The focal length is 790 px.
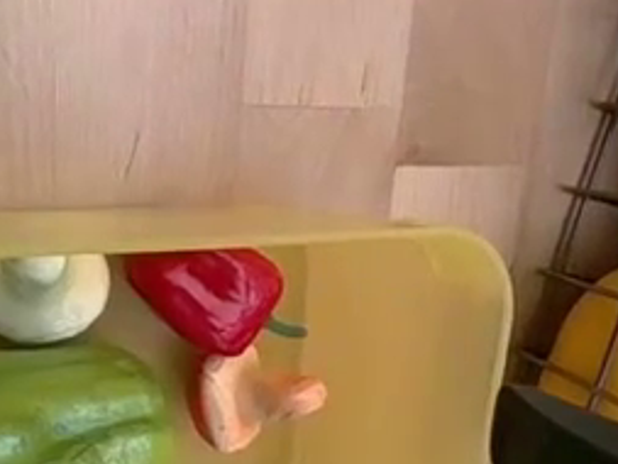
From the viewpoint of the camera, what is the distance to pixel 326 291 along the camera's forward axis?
0.225m

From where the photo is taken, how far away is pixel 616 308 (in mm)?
245

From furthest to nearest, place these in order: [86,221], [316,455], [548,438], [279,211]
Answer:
1. [316,455]
2. [279,211]
3. [86,221]
4. [548,438]

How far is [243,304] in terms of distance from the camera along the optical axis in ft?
0.640

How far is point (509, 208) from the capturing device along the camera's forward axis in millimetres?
259

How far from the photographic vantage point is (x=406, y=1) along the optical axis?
9.02 inches

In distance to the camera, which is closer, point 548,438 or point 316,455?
point 548,438

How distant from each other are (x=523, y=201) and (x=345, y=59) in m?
0.076

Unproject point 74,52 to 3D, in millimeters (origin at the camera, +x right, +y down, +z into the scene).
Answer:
(-57, -43, 188)

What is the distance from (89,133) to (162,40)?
0.029 meters

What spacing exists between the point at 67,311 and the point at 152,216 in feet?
0.111

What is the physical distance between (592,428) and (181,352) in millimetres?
133

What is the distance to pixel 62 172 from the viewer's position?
0.628ft

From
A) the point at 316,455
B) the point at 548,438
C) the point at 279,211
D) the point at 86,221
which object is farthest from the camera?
the point at 316,455

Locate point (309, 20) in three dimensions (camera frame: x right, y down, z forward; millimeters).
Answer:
(-1, -55, 217)

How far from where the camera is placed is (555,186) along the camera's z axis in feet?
0.872

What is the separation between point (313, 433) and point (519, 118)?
0.111 meters

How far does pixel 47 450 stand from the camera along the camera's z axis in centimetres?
15.6

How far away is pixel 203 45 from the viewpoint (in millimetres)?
204

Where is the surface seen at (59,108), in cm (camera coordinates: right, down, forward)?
(-6.0, -3.0, 18.8)

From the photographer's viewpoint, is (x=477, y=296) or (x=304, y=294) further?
(x=304, y=294)

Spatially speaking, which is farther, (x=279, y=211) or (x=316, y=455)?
(x=316, y=455)
